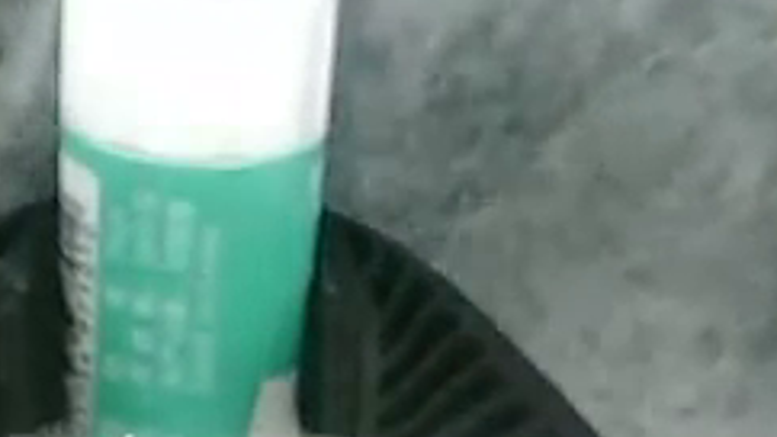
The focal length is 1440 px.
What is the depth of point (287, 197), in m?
0.114
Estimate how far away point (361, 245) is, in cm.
11.6
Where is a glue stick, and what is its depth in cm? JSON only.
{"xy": [194, 30], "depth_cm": 10.5}
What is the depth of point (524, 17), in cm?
11.2
